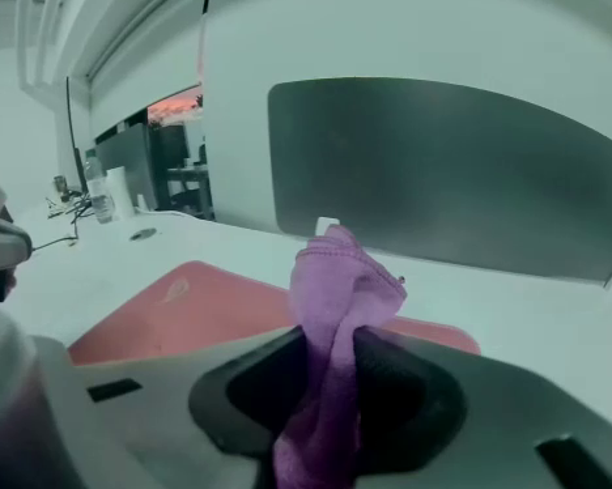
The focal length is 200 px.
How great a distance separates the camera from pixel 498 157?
6.21 inches

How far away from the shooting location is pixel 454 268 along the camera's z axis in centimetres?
25.0

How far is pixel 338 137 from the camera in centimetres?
23.0

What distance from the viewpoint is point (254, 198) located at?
679mm

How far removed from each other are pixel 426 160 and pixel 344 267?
0.195 m

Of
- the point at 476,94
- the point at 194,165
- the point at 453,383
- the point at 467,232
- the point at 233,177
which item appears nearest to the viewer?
the point at 453,383

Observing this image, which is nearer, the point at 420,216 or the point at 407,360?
the point at 407,360

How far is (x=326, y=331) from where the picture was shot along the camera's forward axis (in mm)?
99

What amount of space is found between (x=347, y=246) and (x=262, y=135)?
1.909ft

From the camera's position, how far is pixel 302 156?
0.262 m

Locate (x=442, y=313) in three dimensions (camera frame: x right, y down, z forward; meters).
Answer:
(0.151, 0.081, 0.188)

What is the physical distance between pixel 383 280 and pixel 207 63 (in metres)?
0.875

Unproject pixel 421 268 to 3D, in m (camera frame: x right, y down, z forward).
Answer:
(0.168, 0.038, 0.260)

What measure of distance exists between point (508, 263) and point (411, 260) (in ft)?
0.512

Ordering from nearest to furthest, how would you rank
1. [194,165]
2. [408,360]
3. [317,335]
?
[408,360], [317,335], [194,165]

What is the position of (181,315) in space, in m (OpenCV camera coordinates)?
(-0.141, 0.081, 0.205)

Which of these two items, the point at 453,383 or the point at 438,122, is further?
the point at 438,122

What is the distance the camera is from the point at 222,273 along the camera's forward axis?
27.2 cm

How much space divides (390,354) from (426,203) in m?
0.220

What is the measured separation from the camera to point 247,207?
2.330 ft

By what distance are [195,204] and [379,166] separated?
2.049m

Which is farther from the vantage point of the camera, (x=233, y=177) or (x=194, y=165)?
(x=194, y=165)

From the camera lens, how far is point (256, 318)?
0.674 feet
